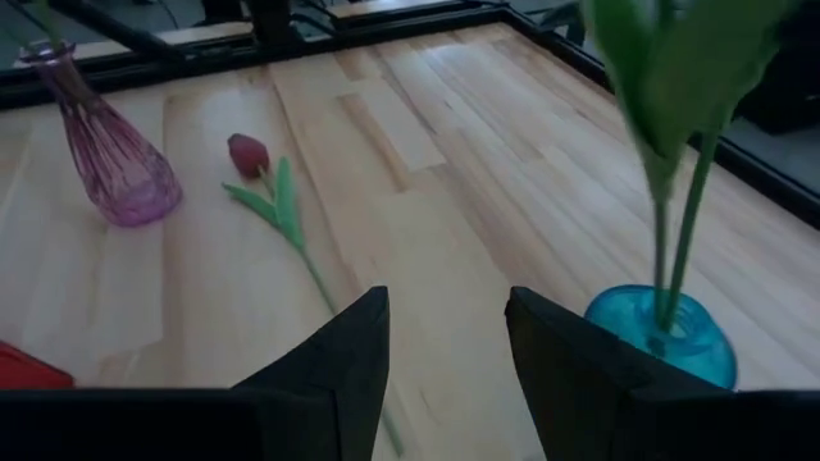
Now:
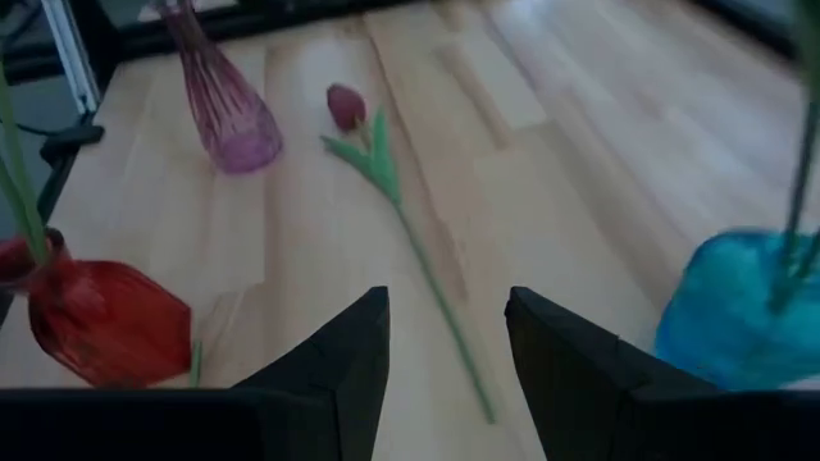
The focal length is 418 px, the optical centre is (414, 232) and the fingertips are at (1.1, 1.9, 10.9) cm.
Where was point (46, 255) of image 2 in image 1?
out of view
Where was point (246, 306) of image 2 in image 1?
[142, 366]
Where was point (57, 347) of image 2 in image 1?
out of view
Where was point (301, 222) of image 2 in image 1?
[203, 273]
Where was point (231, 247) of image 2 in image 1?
[123, 306]
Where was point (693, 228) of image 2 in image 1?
[581, 267]
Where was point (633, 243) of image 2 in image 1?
[529, 282]
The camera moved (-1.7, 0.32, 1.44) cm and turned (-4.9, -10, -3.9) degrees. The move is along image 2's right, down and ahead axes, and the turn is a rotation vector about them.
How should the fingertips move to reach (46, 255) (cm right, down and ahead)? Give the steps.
Same point in image 1: out of view, so can't triangulate
Depth by eye ≈ 20.1 cm
Right of the camera ≈ -17.9 cm
Down from the camera ≈ 1.1 cm
From the fingertips = (right, down, depth) - fingertips = (-17.9, 1.1, 20.1) - (1.1, 1.9, 10.9) = (-19.0, -0.8, 9.2) cm
Would the fingertips close on that exact spot? no
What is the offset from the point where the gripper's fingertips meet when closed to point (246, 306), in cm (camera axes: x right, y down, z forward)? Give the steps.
Same point in image 1: (142, 366)
Lens distortion: small, but there's too little parallax to triangulate reliably
Depth by eye ≈ 29.1 cm
Right of the camera = (x - centre x) · depth / focal length = (246 - 414) · 29.1 / 418 = -11.7 cm
Down from the camera = (y - centre y) · depth / focal length = (306 - 232) · 29.1 / 418 = 5.2 cm
From the fingertips = (right, down, depth) - fingertips = (-11.7, 5.2, 29.1) - (1.1, 1.9, 10.9) = (-12.8, 3.3, 18.2) cm
Would the fingertips close on that exact spot? no
